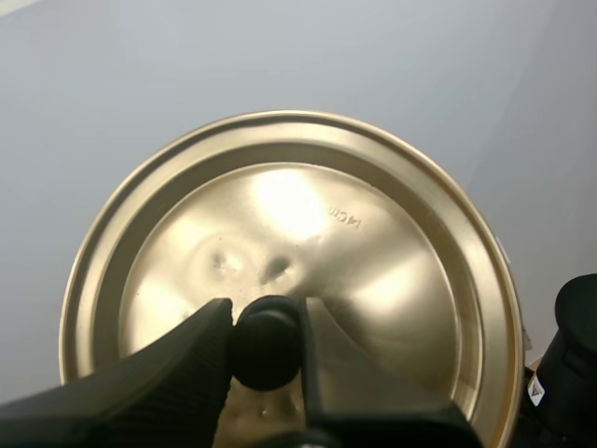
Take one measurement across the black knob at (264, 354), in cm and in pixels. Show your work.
True size ≈ 3.0 cm
Edge pixels: (264, 298), (264, 390)
Apparent size = 390 - 298 = 92 px
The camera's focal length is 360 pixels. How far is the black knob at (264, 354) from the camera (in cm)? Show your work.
Distance = focal length · true size / apparent size = 360 · 3.0 / 92 = 11.7 cm
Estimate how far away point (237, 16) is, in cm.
43.3
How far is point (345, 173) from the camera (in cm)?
14.8
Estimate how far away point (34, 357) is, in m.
0.42
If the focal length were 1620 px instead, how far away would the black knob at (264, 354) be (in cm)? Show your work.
Distance = focal length · true size / apparent size = 1620 · 3.0 / 92 = 52.8 cm
